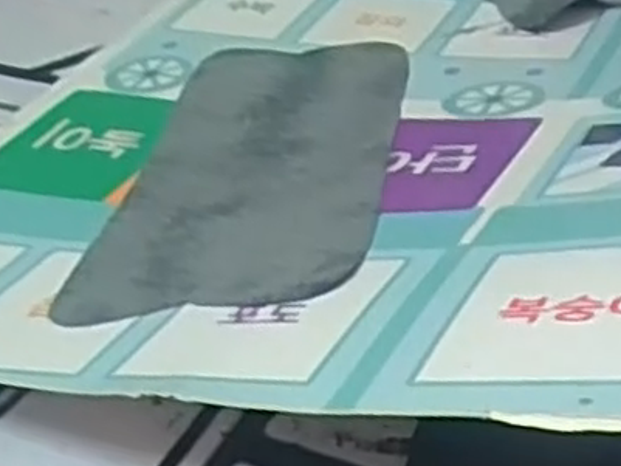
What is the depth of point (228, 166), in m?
0.395
